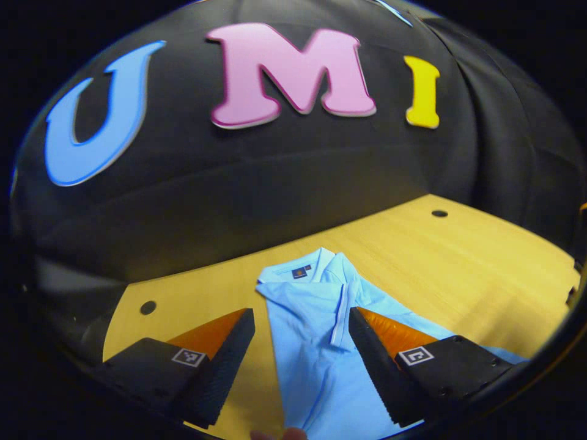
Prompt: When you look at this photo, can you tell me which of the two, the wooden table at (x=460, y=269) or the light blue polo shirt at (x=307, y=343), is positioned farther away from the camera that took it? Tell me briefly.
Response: The more distant is the wooden table.

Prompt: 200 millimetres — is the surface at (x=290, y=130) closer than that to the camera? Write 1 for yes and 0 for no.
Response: 0

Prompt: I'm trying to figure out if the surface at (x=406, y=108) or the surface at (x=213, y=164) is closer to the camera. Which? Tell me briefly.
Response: The surface at (x=213, y=164) is closer to the camera.

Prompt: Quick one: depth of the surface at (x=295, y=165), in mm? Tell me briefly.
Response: The surface at (x=295, y=165) sits about 381 millimetres away.

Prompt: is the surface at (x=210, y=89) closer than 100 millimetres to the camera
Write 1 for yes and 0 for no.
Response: 0

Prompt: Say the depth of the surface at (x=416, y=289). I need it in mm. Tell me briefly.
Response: Depth: 268 millimetres.

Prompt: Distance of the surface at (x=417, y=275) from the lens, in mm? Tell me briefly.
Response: The camera is 299 millimetres from the surface at (x=417, y=275).

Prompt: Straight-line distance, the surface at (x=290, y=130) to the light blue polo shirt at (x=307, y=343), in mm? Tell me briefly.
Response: Estimated: 399 millimetres.

